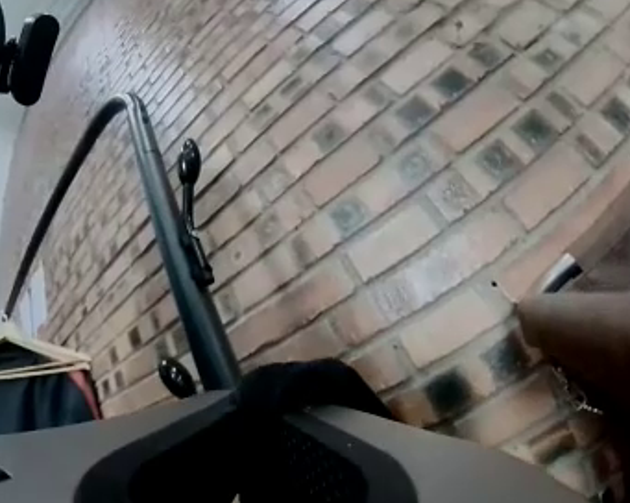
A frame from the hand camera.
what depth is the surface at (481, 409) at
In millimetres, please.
283 millimetres
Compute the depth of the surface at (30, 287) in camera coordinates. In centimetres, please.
88.8 centimetres
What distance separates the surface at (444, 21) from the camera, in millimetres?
360 millimetres
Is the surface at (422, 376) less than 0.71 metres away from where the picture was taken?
yes
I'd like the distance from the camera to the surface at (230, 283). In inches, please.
17.3 inches
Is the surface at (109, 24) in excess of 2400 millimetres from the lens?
no
